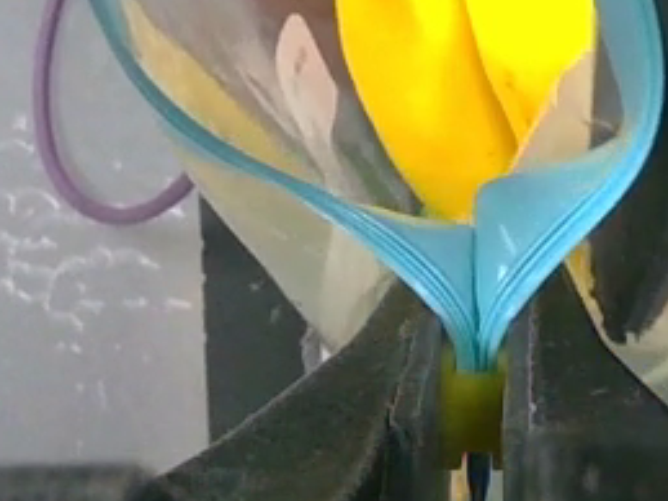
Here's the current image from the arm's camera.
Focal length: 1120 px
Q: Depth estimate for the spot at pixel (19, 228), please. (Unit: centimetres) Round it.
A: 53 cm.
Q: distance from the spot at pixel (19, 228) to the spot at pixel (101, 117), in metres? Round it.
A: They're about 0.06 m apart.
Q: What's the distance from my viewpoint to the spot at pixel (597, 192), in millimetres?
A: It's roughly 129 mm from the lens.
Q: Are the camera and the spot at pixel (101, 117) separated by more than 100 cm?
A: no
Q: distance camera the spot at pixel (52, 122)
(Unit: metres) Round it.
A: Estimated at 0.53 m.
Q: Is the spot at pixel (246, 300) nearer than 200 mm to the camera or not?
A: no
